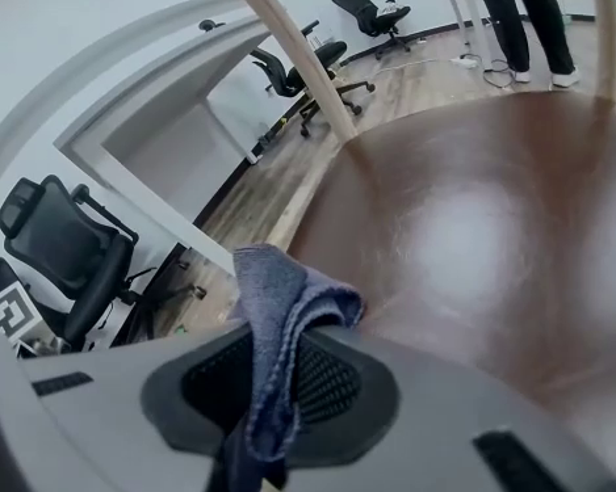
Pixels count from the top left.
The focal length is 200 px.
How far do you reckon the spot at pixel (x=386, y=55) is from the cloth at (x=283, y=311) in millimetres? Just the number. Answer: 2972
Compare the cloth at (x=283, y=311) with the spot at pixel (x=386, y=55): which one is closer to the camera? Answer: cloth at (x=283, y=311)
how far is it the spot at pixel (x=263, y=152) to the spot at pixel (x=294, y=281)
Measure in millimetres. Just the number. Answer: 1830
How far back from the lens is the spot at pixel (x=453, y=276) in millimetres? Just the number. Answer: 102
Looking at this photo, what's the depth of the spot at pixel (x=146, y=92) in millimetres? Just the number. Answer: 293
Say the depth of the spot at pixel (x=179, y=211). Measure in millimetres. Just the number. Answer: 1232
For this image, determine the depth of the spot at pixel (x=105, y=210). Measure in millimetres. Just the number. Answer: 616
